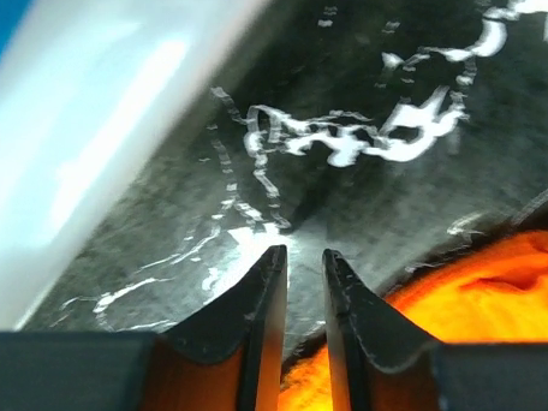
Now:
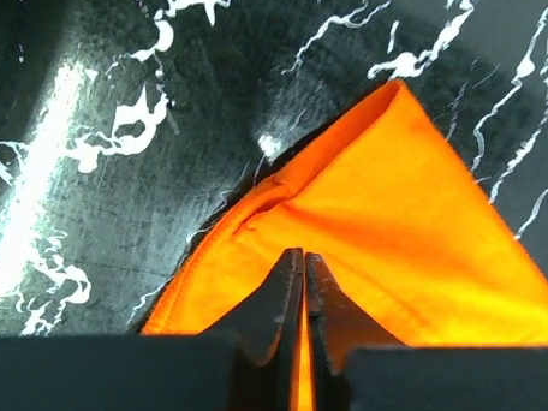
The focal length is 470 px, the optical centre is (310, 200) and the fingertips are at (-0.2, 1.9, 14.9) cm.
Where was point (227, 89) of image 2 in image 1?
[530, 120]
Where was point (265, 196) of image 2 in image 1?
[523, 260]
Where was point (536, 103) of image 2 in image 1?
out of view
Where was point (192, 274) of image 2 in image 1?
[404, 311]
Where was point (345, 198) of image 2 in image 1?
out of view
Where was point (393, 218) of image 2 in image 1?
out of view
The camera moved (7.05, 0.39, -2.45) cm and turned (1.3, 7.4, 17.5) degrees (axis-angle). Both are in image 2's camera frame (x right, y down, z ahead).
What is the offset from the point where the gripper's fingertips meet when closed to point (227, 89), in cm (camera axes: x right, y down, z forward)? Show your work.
Match in image 1: (530, 120)
Lens distortion: small
Without the rotation = (530, 120) rotated by (-1.3, -7.4, -17.5) degrees = (430, 84)
Parallax in x = 430 − 227 = 203 px
Pixels from centre = 430 − 310 = 120 px
Depth = (focal length × move right − pixels from centre × move ahead) ÷ parallax = (470 × 7.05 − 120 × (-2.45)) ÷ 203 = (3313.5 − (-294)) ÷ 203 = 3607.5 ÷ 203 = 17.8 cm
Right of the camera = (x − centre x) × depth ÷ focal length = (227 − 310) × 17.8 ÷ 470 = -3.1 cm
Down from the camera = (y − centre y) × depth ÷ focal length = (89 − 200) × 17.8 ÷ 470 = -4.2 cm
Offset = (right, down, depth) − fingertips = (-3.1, -4.2, 17.8) − (-0.2, 1.9, 14.9) = (-2.9, -6.1, 2.9) cm
Is that point where the fingertips would close? no
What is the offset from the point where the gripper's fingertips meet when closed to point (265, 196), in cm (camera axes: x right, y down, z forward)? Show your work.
Match in image 1: (523, 260)
Lens distortion: small
Without the rotation = (523, 260) rotated by (-1.3, -7.4, -17.5) degrees = (464, 213)
Parallax in x = 464 − 265 = 199 px
Pixels from centre = 464 − 310 = 154 px
Depth = (focal length × move right − pixels from centre × move ahead) ÷ parallax = (470 × 7.05 − 154 × (-2.45)) ÷ 199 = (3313.5 − (-377.3)) ÷ 199 = 3690.8 ÷ 199 = 18.5 cm
Right of the camera = (x − centre x) × depth ÷ focal length = (265 − 310) × 18.5 ÷ 470 = -1.8 cm
Down from the camera = (y − centre y) × depth ÷ focal length = (196 − 200) × 18.5 ÷ 470 = -0.2 cm
Offset = (right, down, depth) − fingertips = (-1.8, -0.2, 18.5) − (-0.2, 1.9, 14.9) = (-1.6, -2.1, 3.6) cm
Is that point where the fingertips would close? no
